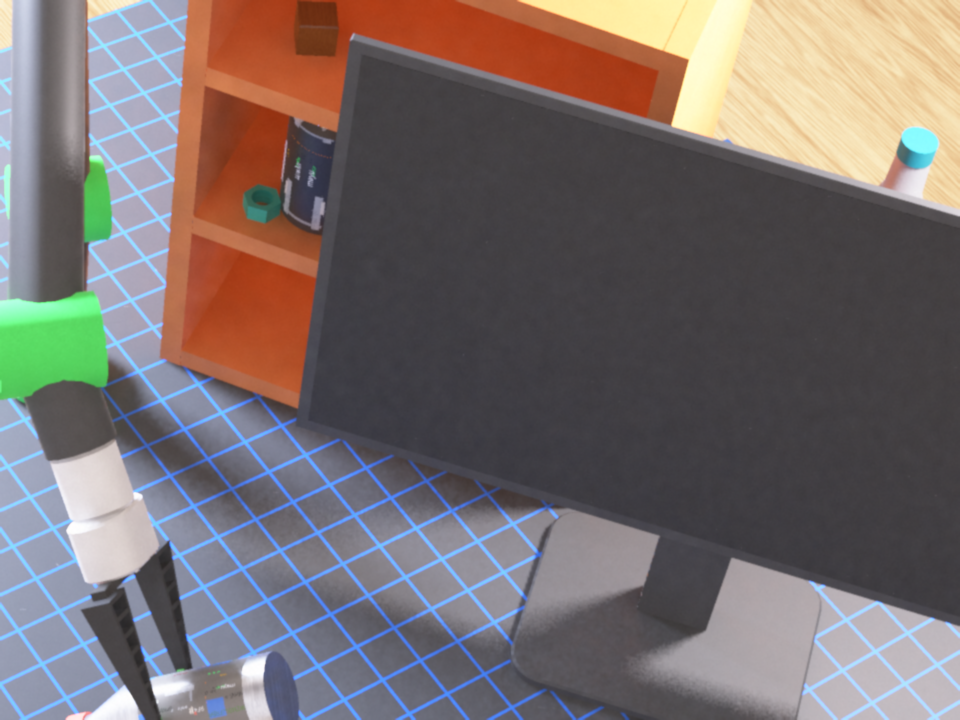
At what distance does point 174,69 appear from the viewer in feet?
7.729

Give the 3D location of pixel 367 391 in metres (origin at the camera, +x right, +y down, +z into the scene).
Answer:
(-0.081, 0.023, 1.904)

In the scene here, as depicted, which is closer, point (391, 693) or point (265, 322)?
point (391, 693)

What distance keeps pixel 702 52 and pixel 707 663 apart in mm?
478

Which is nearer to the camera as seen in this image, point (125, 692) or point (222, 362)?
point (125, 692)

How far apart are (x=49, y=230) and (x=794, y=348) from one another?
0.497m

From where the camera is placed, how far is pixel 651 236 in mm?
1722

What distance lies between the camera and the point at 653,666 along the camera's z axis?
198.3 cm

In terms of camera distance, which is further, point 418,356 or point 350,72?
point 418,356

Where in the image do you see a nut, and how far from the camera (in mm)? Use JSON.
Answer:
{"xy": [263, 197], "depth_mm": 2017}

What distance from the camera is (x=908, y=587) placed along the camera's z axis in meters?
1.901

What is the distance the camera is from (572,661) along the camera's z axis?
197.6cm

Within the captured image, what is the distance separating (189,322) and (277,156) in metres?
0.157

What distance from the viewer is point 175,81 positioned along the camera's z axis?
92.35 inches

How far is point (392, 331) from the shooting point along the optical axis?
1852mm

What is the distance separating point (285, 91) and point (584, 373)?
0.296 meters

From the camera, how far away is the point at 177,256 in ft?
6.683

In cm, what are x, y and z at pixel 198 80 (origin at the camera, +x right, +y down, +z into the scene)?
(-20.3, -20.1, 189.8)
